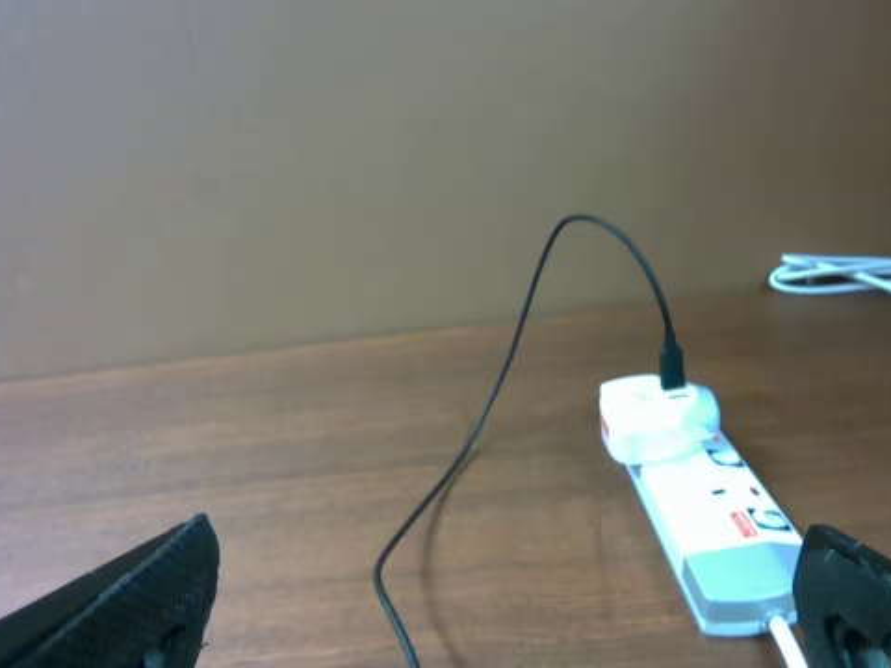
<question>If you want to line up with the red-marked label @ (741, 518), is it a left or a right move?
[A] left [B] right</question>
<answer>B</answer>
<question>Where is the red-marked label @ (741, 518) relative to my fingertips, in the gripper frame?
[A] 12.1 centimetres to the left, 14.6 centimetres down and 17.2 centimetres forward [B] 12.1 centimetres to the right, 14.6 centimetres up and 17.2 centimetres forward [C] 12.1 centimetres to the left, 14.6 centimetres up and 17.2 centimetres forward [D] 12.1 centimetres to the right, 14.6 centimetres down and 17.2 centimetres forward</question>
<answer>D</answer>
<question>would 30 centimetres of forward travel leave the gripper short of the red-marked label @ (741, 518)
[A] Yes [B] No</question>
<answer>B</answer>
